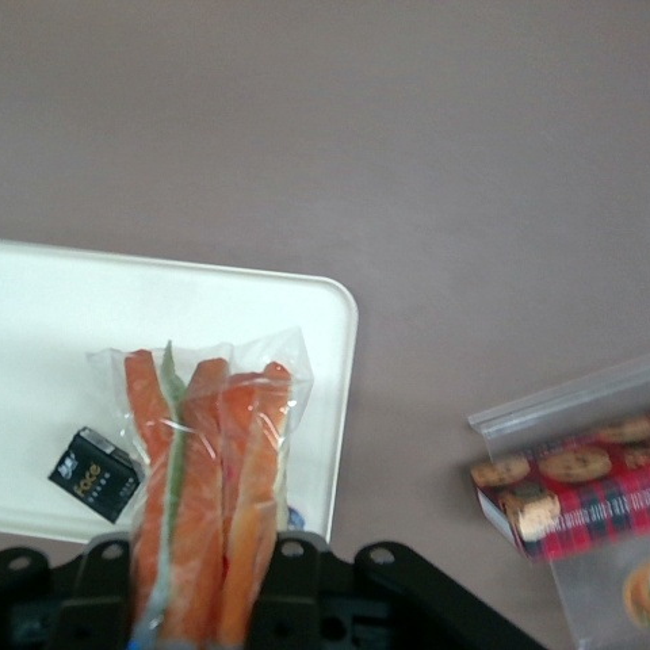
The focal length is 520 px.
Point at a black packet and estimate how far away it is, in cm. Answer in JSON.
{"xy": [98, 473], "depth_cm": 45.7}
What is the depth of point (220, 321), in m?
0.47
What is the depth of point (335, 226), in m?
0.47
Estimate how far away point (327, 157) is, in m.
0.47
